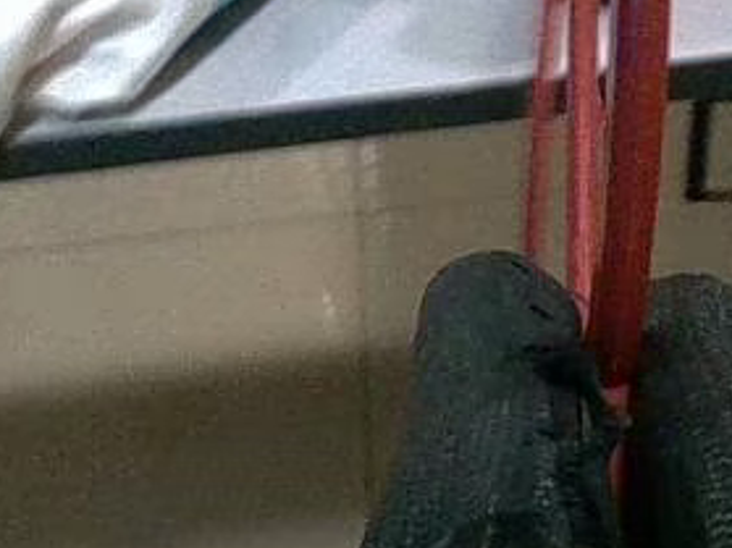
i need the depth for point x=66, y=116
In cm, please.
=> 33.6
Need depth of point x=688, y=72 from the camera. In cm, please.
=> 32.5
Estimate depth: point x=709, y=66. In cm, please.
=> 32.4
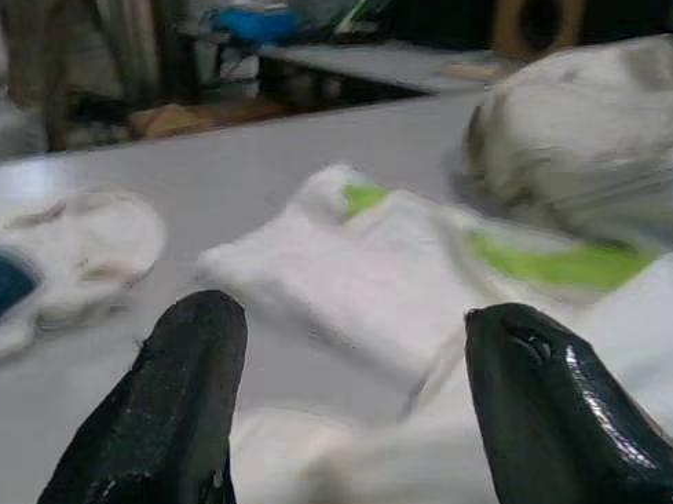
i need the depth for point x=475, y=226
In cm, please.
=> 41.2
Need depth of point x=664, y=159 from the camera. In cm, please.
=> 33.6
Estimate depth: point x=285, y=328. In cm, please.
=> 32.0
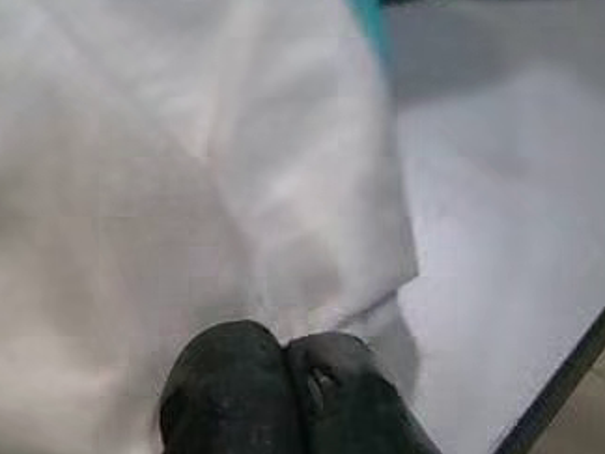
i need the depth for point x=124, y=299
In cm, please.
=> 10.4
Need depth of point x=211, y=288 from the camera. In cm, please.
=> 10.8
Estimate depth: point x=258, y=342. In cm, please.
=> 8.7
